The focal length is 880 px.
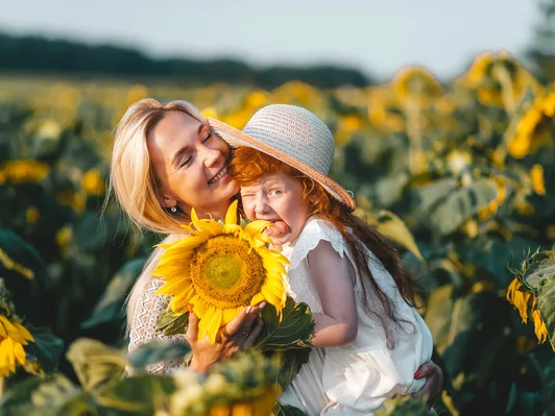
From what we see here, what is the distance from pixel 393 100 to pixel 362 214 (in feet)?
15.0

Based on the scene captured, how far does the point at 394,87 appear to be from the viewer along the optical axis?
19.0 feet

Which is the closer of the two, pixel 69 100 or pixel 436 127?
pixel 436 127

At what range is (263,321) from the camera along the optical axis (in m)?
1.70

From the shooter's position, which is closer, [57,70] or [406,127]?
[406,127]

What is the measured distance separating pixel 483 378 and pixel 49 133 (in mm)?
3298

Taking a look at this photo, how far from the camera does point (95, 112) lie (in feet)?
31.0

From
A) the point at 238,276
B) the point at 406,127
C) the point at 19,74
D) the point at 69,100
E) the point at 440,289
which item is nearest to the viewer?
the point at 238,276

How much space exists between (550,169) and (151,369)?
2949mm

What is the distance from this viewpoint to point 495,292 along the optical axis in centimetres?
302

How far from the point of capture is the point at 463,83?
5442mm

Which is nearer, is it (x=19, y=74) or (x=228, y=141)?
(x=228, y=141)

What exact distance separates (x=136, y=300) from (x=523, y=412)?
1.18 m

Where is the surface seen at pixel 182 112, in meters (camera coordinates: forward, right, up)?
(2.22, -0.24, 0.24)

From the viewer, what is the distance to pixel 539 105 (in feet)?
12.5

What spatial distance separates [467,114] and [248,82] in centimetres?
2399

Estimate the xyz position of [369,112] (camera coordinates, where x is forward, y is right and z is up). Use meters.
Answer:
(7.94, 0.83, 0.86)

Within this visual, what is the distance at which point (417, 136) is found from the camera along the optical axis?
5456 mm

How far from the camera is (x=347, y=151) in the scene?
605 centimetres

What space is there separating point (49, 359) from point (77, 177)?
10.4 ft

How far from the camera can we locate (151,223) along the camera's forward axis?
7.11 feet

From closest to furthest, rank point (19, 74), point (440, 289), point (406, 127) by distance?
point (440, 289)
point (406, 127)
point (19, 74)

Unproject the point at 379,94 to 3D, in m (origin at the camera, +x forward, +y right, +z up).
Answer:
(8.93, 1.03, 1.15)
